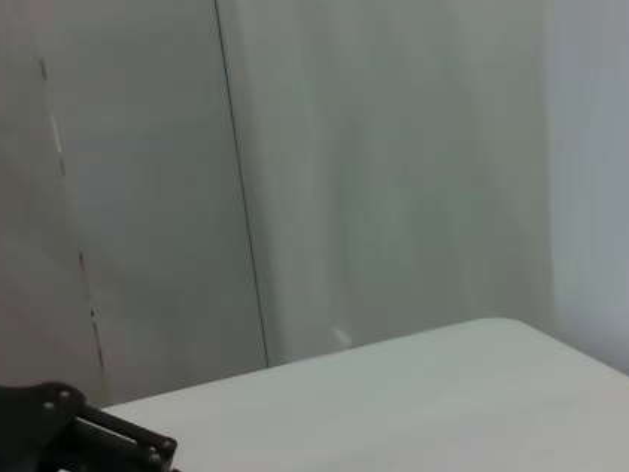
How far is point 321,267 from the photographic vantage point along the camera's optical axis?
4.019 feet

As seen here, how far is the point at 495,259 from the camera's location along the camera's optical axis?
2.652ft

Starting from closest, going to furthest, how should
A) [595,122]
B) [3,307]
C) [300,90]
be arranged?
1. [595,122]
2. [300,90]
3. [3,307]

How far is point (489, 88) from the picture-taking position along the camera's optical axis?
2.483 ft

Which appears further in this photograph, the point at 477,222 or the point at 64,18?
the point at 64,18

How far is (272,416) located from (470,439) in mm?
148

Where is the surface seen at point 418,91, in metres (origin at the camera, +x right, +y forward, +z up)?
(0.101, 0.872, 0.141)

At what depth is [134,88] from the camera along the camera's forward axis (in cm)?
143.7

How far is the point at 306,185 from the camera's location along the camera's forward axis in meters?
1.210

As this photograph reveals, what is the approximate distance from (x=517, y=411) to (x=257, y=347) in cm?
99.4

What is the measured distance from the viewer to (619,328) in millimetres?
665

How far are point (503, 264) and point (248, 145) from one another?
2.264 ft

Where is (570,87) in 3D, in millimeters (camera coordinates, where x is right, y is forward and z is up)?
(189, 658, 110)

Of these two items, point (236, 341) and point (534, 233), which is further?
point (236, 341)

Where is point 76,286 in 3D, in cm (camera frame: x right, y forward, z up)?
(-38.7, 151.0, -8.3)

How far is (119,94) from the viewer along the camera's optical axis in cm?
143.7

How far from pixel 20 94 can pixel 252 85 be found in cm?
37.0

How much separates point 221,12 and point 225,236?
365 millimetres

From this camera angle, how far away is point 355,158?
3.412 ft

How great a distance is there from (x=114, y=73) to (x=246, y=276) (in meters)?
0.390

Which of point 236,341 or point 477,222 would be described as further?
point 236,341

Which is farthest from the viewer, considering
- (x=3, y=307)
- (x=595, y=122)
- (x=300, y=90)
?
(x=3, y=307)

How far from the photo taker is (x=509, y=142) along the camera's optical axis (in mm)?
748
